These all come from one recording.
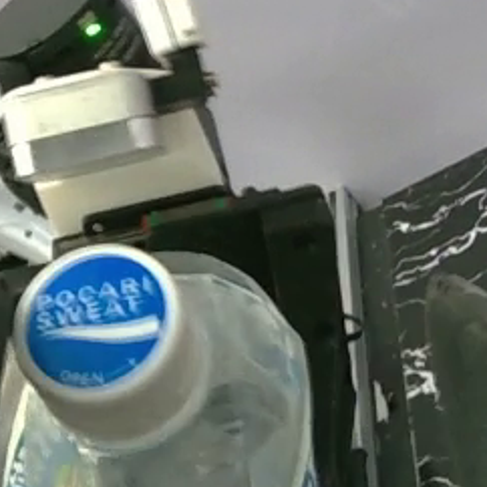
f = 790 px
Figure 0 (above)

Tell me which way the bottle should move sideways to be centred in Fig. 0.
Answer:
right
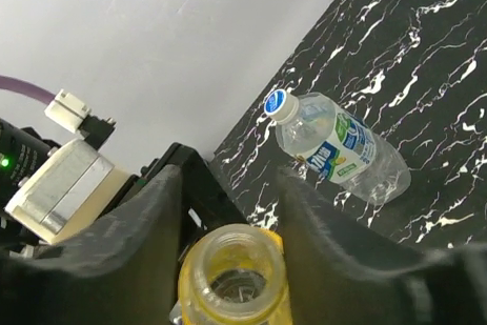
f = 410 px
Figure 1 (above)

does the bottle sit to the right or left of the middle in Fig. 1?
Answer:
right
